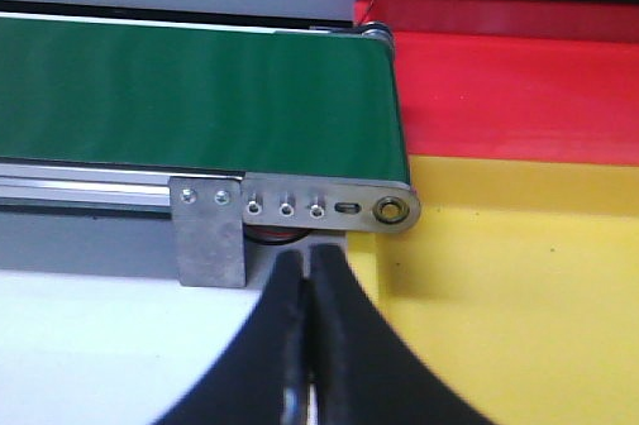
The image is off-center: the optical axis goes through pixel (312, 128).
What is the position of the metal bracket relative to the gripper's fingertip point, as x, y, z in cm with camera axes x forward, y right, z up?
Answer: [18.2, -4.9, -1.8]
